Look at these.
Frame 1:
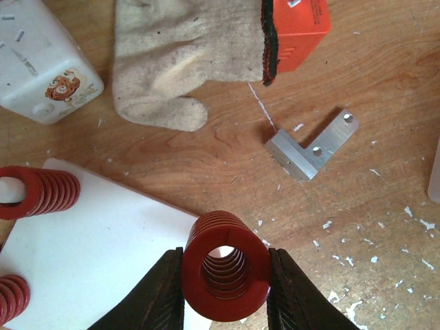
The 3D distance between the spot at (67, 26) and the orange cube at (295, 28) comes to 18.7 cm.
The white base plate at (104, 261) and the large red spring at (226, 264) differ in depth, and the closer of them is the large red spring.
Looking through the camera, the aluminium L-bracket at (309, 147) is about 21.9 cm away.
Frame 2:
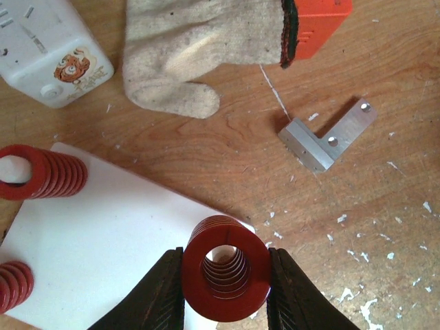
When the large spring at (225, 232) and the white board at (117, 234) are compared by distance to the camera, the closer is the large spring.
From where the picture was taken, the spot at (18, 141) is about 20.5 cm away.
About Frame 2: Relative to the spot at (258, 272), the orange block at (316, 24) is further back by 8.7 cm.
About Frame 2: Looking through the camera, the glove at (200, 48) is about 17.0 cm away.
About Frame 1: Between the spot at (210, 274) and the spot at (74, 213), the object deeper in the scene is the spot at (74, 213).
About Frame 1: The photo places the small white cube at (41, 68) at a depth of 16.2 cm.
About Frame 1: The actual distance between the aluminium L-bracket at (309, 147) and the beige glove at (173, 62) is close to 12.4 cm.
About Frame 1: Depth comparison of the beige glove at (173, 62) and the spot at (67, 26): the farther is the spot at (67, 26).
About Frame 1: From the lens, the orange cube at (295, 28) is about 17.3 cm away.
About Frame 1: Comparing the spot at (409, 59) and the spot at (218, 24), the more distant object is the spot at (409, 59).
